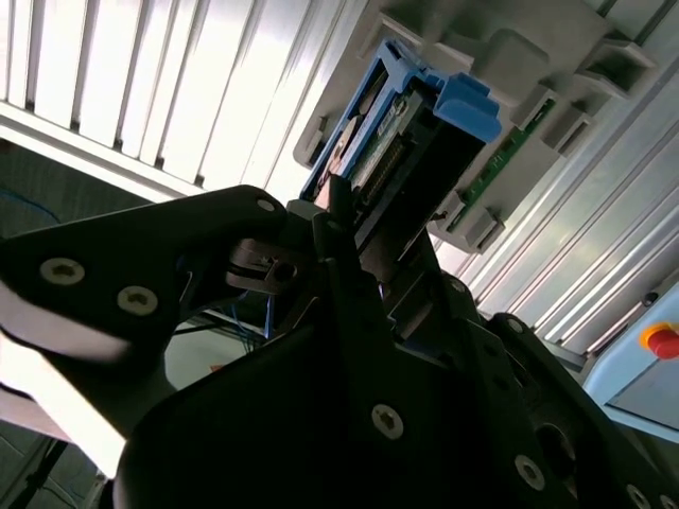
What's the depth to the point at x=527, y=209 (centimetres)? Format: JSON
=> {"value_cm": 39.7}
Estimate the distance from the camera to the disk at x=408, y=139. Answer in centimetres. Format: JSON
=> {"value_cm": 12.9}
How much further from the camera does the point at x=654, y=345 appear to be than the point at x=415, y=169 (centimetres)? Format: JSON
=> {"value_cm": 28.4}
